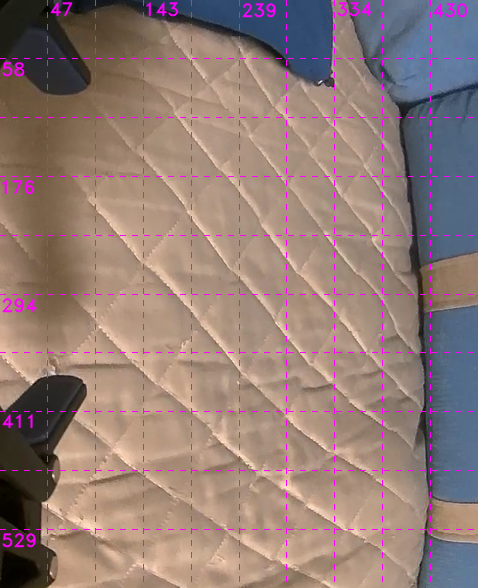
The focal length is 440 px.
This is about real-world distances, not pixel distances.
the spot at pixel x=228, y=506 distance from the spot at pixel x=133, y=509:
6.4 cm
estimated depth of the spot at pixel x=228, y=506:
25.1 cm
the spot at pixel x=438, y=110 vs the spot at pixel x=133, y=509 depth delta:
17.9 cm
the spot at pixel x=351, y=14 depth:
42.4 cm
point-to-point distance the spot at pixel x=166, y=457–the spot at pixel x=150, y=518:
3.7 cm
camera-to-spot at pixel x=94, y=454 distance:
20.8 cm
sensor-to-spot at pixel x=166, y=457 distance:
23.4 cm
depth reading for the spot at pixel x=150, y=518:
21.8 cm
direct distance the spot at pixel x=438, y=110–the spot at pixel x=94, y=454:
43.0 cm
